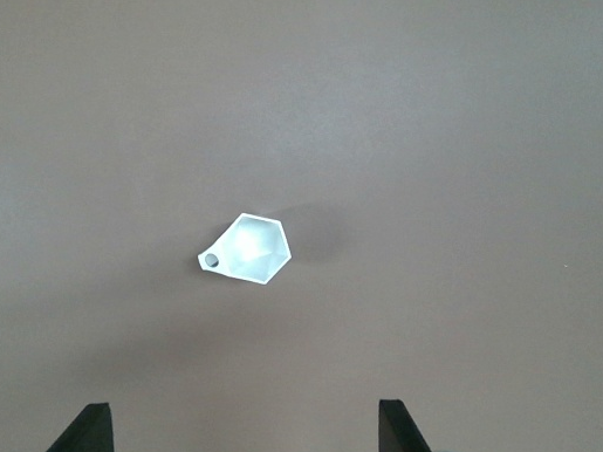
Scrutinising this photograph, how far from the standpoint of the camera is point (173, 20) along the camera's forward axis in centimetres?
58.5

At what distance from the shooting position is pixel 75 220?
0.606 metres

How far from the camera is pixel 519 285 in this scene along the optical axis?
2.136ft

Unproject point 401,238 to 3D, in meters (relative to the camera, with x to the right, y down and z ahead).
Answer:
(0.136, 0.018, 0.634)

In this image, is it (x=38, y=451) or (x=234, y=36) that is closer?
(x=234, y=36)

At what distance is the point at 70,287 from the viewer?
61.5 centimetres

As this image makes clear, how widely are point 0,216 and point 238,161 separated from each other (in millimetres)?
337

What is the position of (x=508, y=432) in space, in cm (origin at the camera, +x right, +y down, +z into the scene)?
(30.7, 30.8, 67.4)

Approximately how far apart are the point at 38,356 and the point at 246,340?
0.303 meters

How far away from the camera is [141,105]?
595 mm

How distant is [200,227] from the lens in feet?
2.026

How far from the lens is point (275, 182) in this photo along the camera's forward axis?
2.024ft

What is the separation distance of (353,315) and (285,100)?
1.017ft

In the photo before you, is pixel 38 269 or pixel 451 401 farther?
pixel 451 401

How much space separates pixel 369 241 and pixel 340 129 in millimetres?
158

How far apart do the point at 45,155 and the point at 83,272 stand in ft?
0.548

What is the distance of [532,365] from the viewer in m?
0.666

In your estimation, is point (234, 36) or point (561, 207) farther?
point (561, 207)

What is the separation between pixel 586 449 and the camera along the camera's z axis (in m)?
0.685

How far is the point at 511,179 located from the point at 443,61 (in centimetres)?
18.4

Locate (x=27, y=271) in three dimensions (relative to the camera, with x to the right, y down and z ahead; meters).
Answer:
(-0.384, 0.063, 0.609)
